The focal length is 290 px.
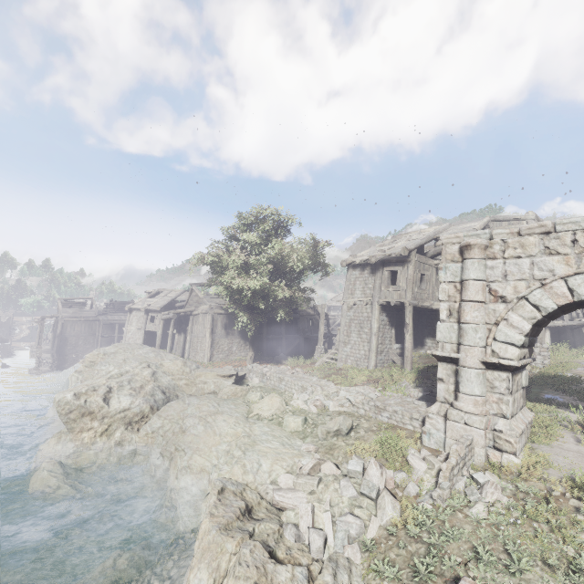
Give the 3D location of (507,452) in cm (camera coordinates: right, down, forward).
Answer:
(555, 412, 751)

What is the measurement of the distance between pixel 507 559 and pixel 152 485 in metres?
10.2

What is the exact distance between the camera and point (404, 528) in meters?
6.22

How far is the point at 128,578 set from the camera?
6789 millimetres

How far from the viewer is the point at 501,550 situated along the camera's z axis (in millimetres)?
5328

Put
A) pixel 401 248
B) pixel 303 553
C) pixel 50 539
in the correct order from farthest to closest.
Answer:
1. pixel 401 248
2. pixel 50 539
3. pixel 303 553

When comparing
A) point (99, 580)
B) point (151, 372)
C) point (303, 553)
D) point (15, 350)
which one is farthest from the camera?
point (15, 350)

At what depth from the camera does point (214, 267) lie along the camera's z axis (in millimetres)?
22828

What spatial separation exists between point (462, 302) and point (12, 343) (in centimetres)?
9332

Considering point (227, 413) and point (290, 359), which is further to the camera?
point (290, 359)

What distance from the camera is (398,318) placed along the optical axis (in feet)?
81.0

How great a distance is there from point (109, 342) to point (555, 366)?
188ft

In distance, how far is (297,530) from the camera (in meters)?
6.42

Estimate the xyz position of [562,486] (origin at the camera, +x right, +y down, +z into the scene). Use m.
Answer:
(6.13, 4.41, 6.62)

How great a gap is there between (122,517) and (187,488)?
105 inches

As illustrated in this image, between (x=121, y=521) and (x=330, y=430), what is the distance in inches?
281

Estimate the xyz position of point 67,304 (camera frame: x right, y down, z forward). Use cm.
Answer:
(-3955, 217, 5134)

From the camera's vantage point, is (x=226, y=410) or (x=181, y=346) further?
(x=181, y=346)

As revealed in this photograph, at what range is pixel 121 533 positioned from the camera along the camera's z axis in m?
9.06

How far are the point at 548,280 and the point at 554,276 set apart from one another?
20cm

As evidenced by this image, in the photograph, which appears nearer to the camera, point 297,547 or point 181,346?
point 297,547

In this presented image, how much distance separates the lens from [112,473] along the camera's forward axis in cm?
1102

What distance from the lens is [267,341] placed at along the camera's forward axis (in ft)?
107
